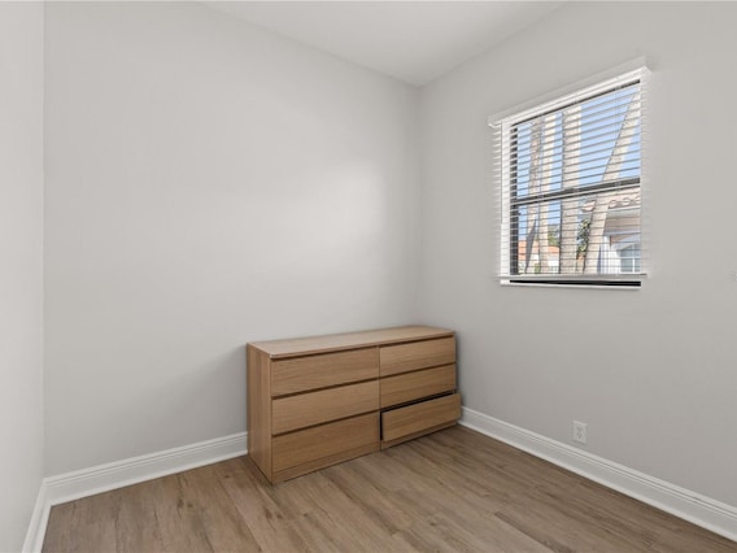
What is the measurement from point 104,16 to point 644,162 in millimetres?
2792

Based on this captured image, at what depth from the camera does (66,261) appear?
6.37 ft

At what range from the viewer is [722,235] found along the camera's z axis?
1.78 m

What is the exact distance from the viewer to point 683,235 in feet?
6.21

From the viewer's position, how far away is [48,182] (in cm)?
189

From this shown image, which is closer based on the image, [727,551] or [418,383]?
[727,551]

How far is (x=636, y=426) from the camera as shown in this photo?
206 centimetres

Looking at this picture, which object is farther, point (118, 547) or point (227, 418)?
point (227, 418)

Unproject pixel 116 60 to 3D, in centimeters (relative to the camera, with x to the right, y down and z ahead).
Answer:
(-130, -111, 207)

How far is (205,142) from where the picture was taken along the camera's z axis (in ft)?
7.64

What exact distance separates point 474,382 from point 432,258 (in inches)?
38.8

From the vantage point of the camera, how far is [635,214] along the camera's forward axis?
2.07m

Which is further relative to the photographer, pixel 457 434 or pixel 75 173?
pixel 457 434

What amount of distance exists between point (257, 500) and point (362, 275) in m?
1.61

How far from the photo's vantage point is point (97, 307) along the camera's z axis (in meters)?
2.03

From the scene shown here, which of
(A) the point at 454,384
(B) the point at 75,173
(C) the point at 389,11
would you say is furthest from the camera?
(A) the point at 454,384

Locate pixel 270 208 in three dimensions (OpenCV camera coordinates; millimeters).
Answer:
(-623, -433, 2570)

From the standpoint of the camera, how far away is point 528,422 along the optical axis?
2.55 meters

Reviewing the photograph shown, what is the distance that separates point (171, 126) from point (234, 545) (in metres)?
2.07

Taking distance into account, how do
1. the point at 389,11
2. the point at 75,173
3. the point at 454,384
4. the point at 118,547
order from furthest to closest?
the point at 454,384 → the point at 389,11 → the point at 75,173 → the point at 118,547

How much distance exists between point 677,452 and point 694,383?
1.11ft

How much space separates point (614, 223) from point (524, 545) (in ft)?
5.21

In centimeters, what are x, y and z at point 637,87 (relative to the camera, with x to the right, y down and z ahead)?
(134, -94, 206)
